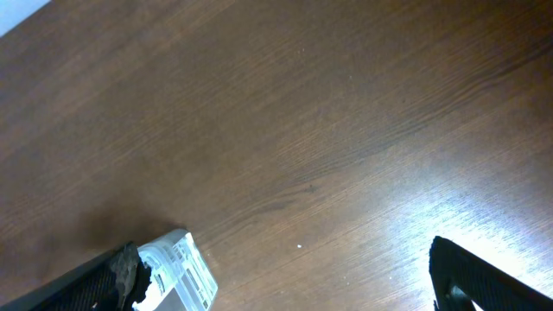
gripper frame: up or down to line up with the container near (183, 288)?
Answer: Down.
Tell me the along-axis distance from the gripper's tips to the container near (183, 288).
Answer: Approx. 0.154 m.
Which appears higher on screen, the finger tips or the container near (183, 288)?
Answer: The finger tips.
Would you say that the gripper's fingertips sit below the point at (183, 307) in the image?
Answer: No.
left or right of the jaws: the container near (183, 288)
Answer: Left.
